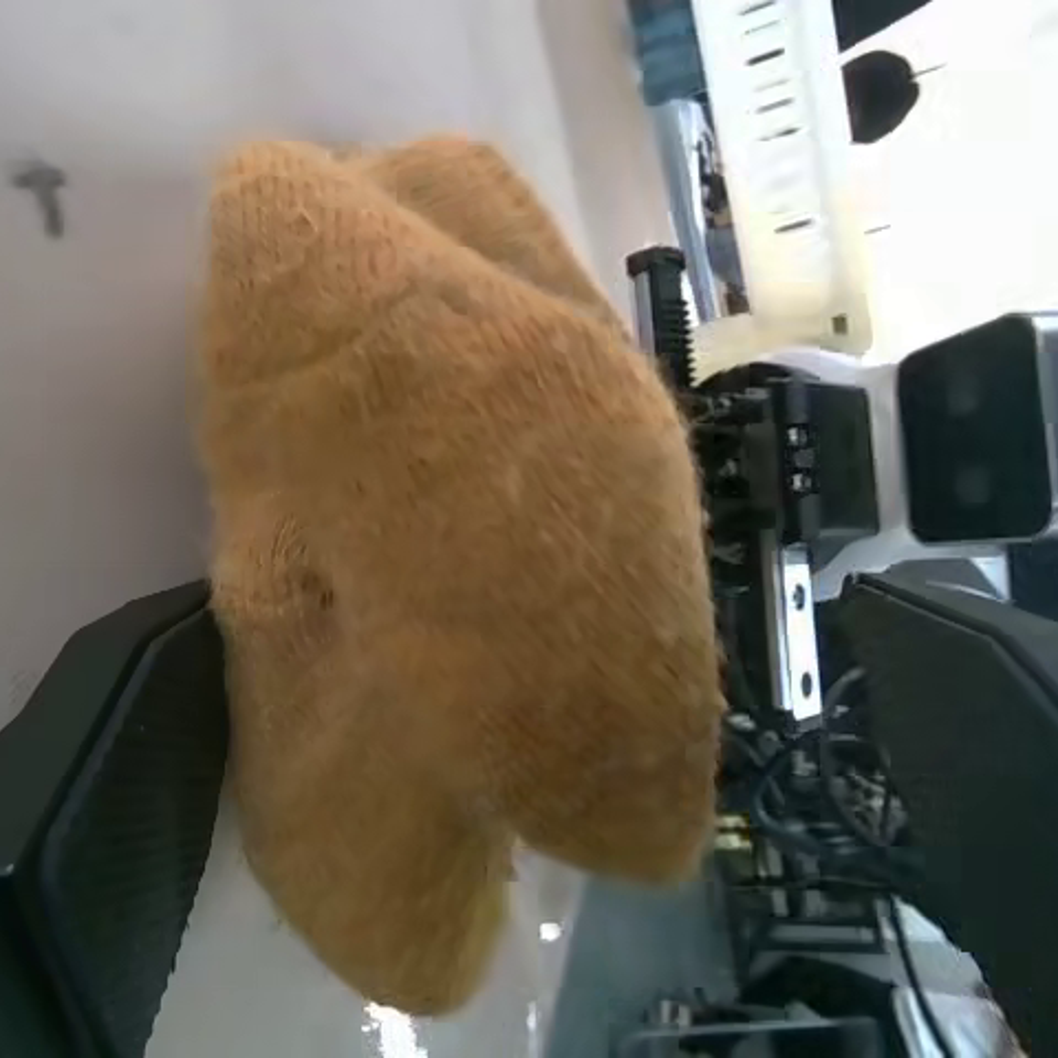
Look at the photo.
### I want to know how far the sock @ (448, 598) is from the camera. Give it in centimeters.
~7.4 centimeters

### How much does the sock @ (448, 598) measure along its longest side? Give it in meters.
~0.089 meters

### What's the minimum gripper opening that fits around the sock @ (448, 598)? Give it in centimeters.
~4.7 centimeters

